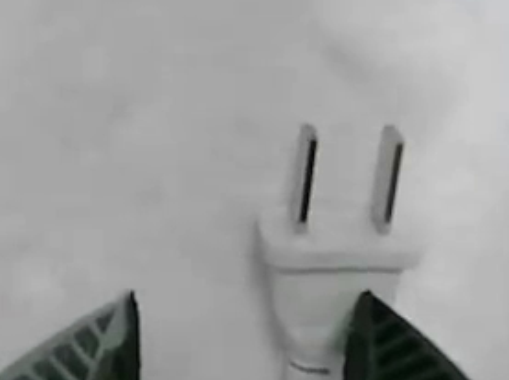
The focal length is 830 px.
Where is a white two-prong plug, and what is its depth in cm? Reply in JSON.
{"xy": [328, 252], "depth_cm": 13.2}
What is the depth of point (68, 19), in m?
0.126
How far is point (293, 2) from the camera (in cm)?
12.5
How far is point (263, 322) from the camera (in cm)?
14.5
